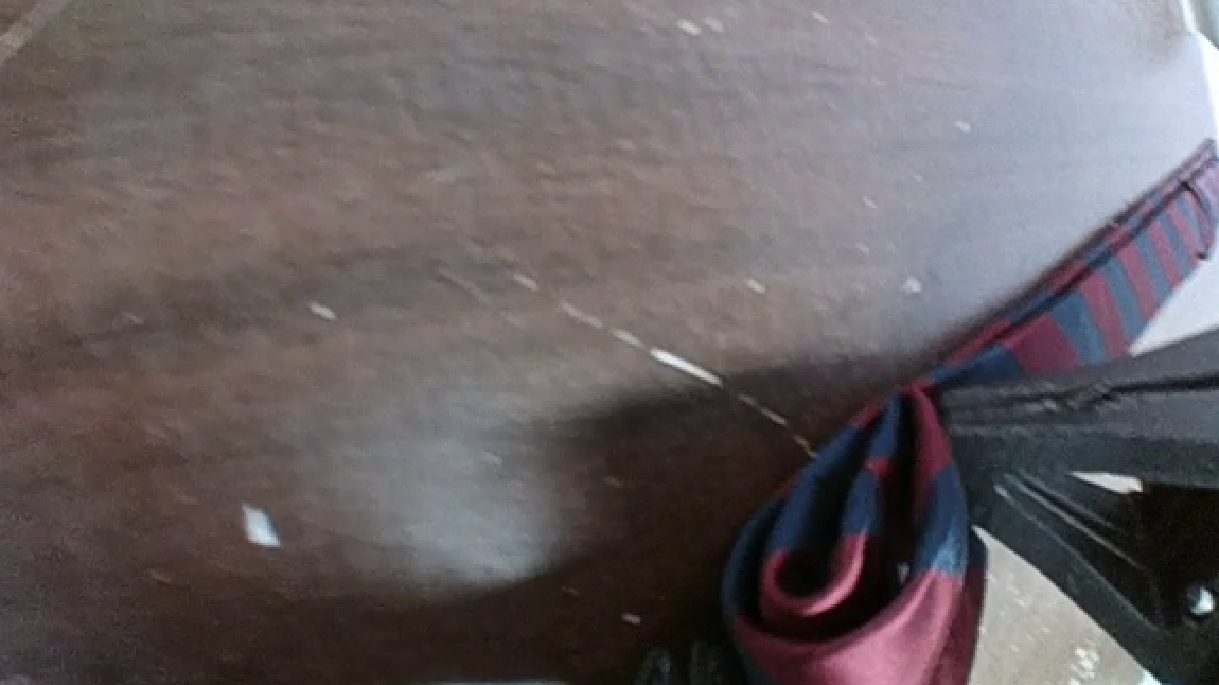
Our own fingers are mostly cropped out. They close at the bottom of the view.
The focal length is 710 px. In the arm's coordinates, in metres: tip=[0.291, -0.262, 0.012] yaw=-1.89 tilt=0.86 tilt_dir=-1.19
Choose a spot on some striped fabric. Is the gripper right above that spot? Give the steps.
Striped fabric: at (855, 577)
Where the gripper would land: (690, 675)
Gap right in the image ≈ 0.011 m
Gap up in the image ≈ 0.017 m
Image right, in the arm's axes = (cos(yaw), sin(yaw)) = (cos(-1.89), sin(-1.89)) = (-0.314, -0.949)
Image up, in the arm's axes = (-sin(yaw), cos(yaw)) = (0.949, -0.314)
Move = gap right · image right + gap up · image up = 0.011 · (-0.314, -0.949) + 0.017 · (0.949, -0.314) = (0.013, -0.016) m
Target = tip + move = (0.291, -0.262) + (0.013, -0.016) = (0.304, -0.278) m
Length of the move = √(0.013² + (-0.016)²) = 0.021 m
Lined up (within 0.02 m)? 0.021 ≥ 0.02, so no
